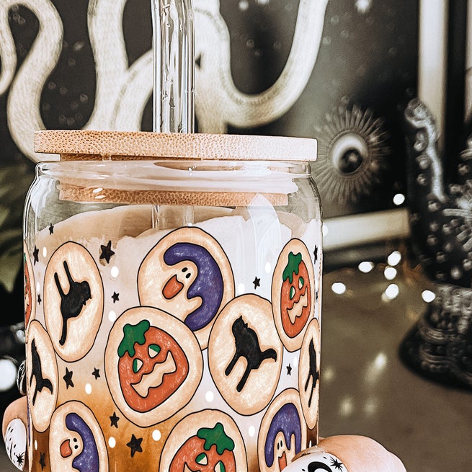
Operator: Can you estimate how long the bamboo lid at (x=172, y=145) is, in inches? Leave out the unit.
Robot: 3
